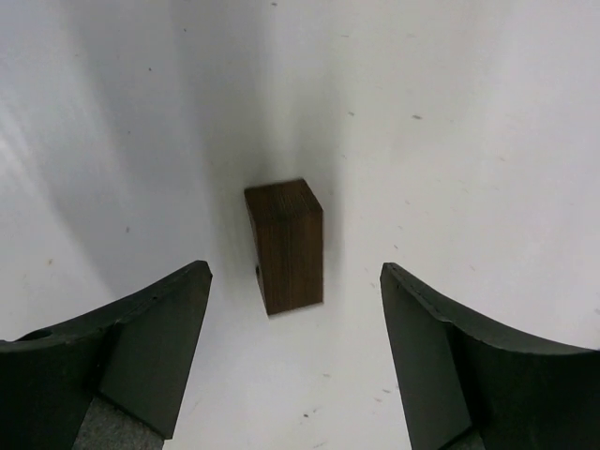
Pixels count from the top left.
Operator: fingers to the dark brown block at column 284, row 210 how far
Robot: Looks like 1.0 inches.
